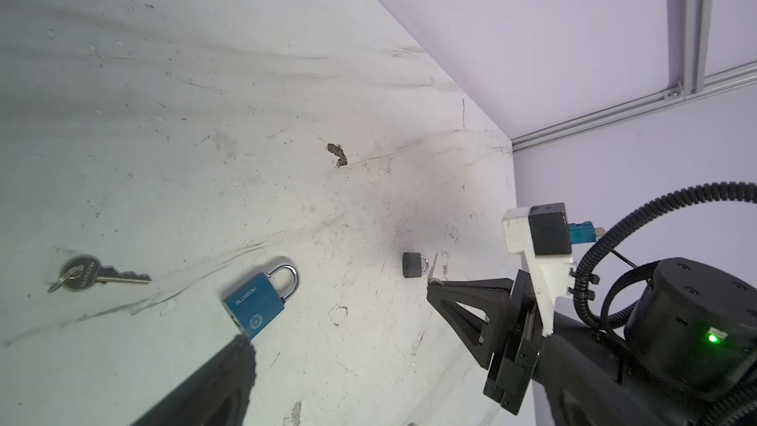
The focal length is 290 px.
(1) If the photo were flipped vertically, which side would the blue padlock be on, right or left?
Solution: Left
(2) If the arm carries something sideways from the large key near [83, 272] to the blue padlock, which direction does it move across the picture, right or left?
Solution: Right
